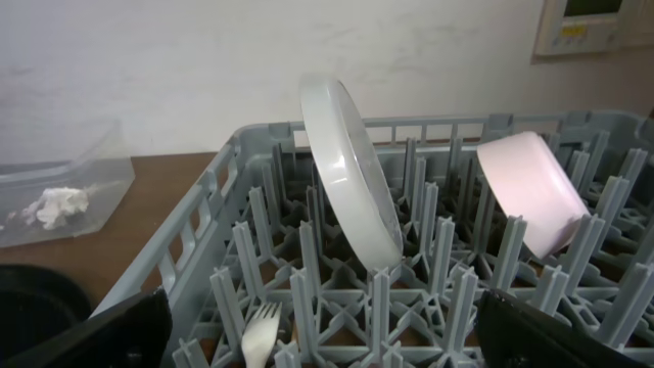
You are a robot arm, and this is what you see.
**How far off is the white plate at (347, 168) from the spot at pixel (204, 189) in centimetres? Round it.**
~18 centimetres

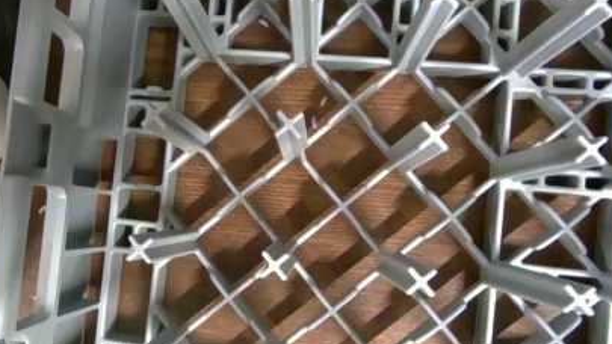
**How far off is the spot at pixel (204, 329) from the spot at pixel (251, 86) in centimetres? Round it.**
~14 centimetres

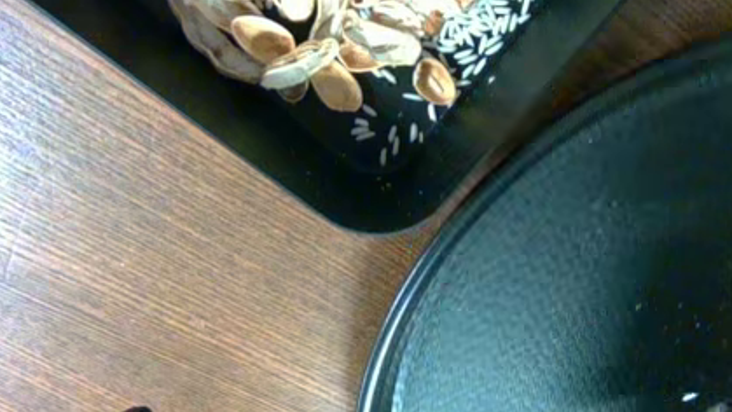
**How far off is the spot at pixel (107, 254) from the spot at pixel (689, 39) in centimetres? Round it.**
~23 centimetres

